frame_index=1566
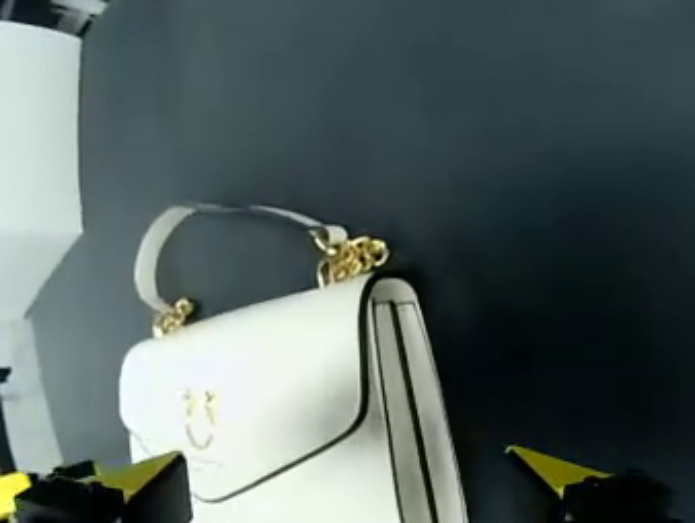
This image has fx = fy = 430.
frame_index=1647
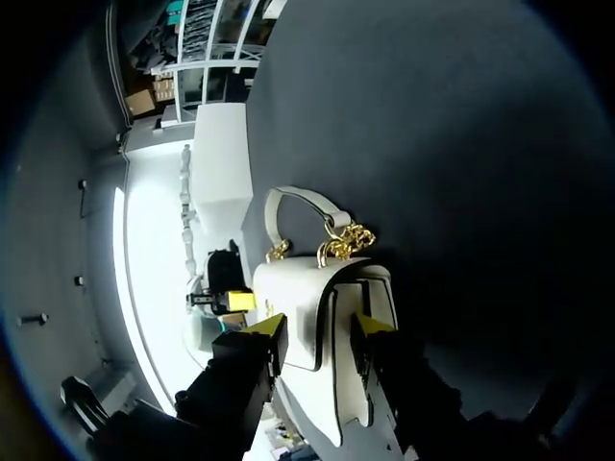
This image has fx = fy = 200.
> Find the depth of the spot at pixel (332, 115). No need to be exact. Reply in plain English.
6 inches from the camera.
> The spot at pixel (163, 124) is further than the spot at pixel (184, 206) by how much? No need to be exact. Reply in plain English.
Looks like 14 inches.
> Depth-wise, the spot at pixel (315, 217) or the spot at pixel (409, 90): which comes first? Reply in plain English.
The closer one is the spot at pixel (409, 90).
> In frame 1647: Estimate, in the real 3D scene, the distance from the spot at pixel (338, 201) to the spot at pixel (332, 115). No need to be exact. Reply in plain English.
They're about 3 inches apart.
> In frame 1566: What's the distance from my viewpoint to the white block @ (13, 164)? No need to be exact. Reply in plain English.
Roughly 15 inches.
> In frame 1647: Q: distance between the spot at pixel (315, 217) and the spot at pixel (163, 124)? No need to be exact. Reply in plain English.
About 140 inches.
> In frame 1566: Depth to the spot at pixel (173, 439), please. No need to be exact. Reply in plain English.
8 inches.
